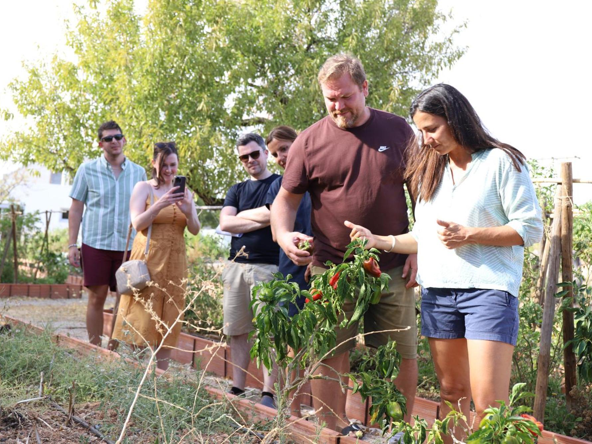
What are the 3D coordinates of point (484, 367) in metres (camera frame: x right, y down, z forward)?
(0.73, 0.56, 2.54)

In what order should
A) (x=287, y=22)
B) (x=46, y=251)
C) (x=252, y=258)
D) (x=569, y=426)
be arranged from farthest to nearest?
(x=287, y=22)
(x=46, y=251)
(x=252, y=258)
(x=569, y=426)

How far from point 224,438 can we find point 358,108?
171cm

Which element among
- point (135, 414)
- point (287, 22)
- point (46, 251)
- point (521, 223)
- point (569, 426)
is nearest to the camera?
point (521, 223)

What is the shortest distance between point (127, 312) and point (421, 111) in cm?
283

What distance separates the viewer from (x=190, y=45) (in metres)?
15.5

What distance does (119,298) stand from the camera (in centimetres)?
574

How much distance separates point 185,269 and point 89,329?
3.63 feet

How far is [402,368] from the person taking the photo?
3.29 metres

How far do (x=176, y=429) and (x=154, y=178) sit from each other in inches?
91.5

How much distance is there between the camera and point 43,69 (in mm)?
19649

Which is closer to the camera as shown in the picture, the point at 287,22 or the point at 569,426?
the point at 569,426

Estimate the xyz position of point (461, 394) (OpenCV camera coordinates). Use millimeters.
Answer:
(714, 744, 2844)

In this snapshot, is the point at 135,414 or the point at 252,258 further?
the point at 252,258

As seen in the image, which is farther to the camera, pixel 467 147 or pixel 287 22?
pixel 287 22

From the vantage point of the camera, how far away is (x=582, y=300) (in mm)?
3619

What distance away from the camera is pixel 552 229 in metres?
3.82

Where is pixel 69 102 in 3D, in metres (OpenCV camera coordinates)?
(-6.57, -3.48, 19.24)

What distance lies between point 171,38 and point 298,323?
13.9m

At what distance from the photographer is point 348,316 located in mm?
3235

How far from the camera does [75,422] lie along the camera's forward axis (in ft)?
10.5

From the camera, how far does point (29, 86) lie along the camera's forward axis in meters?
19.5

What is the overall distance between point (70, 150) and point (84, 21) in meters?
3.61
